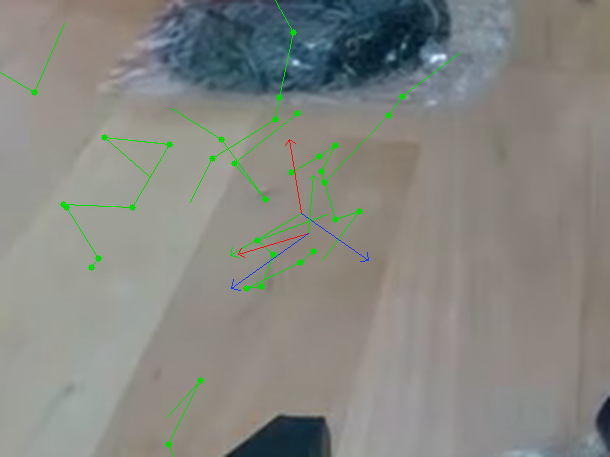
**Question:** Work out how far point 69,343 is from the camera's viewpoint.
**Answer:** 202 mm.

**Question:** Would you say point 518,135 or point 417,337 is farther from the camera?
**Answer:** Point 518,135.

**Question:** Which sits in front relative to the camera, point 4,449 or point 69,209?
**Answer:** Point 4,449.

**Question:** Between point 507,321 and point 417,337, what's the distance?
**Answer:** 21 mm.

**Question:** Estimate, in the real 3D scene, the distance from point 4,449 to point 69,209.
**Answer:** 77 mm.

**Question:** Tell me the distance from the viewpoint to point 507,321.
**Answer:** 194 mm.

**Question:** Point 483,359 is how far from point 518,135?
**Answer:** 86 mm.

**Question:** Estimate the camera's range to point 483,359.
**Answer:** 186 mm.

